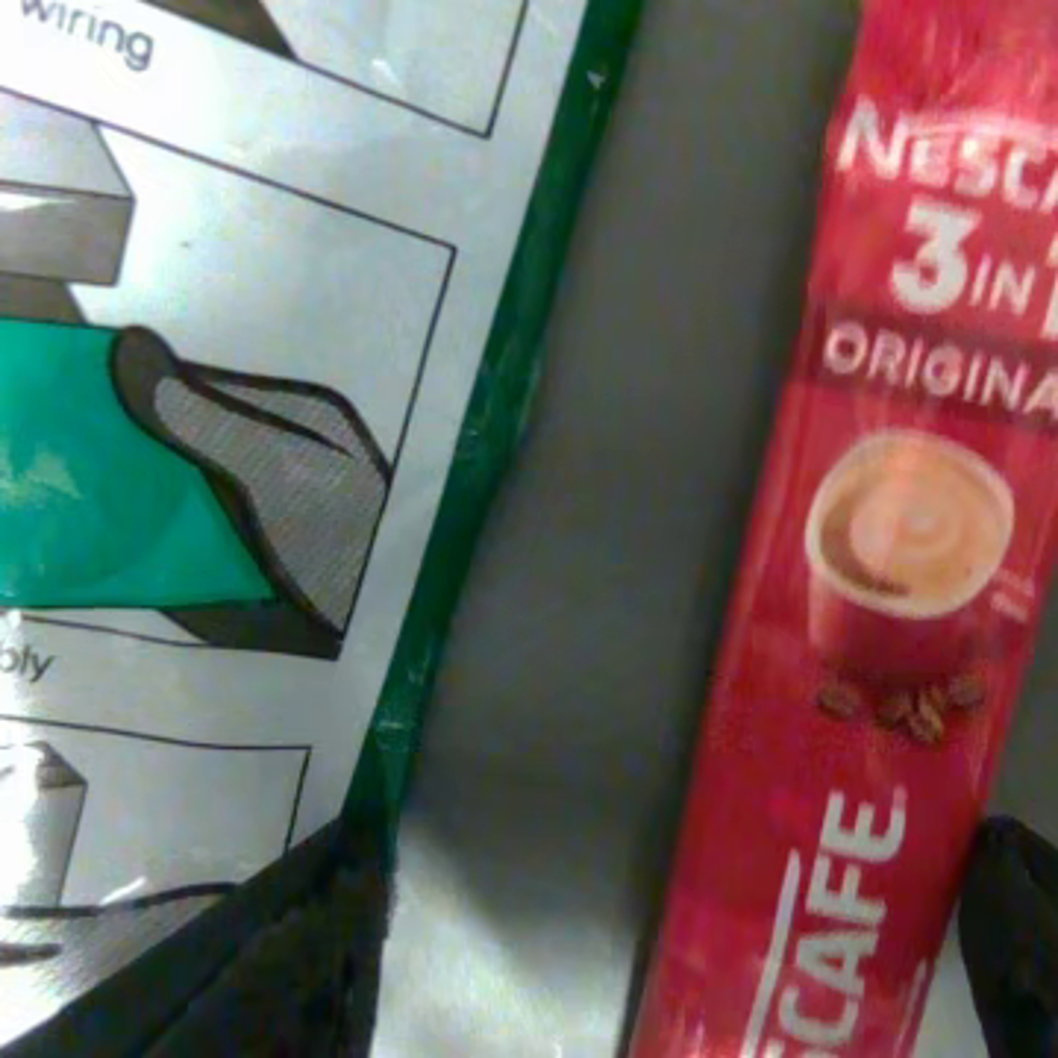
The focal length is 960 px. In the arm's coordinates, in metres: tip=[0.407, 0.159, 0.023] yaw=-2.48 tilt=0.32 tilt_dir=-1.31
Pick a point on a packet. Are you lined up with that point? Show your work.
Packet: at (1021, 101)
Going straight down, the gripper lands at: (655, 868)
Offset right in the picture ≈ 0.029 m
Offset up in the picture ≈ 0.071 m
Picture right, in the arm's axes = (cos(yaw), sin(yaw)) = (cos(-2.48), sin(-2.48)) = (-0.789, -0.614)
Picture up, in the arm's axes = (-sin(yaw), cos(yaw)) = (0.614, -0.789)
Move = offset right × picture right + offset up × picture up = 0.029 × (-0.789, -0.614) + 0.071 × (0.614, -0.789) = (0.021, -0.074) m
Goal = tip + move = (0.407, 0.159) + (0.021, -0.074) = (0.428, 0.085) m
Length of the move = √(0.021² + (-0.074)²) = 0.077 m
Lined up (within 0.02 m)? 0.077 ≥ 0.02, so no
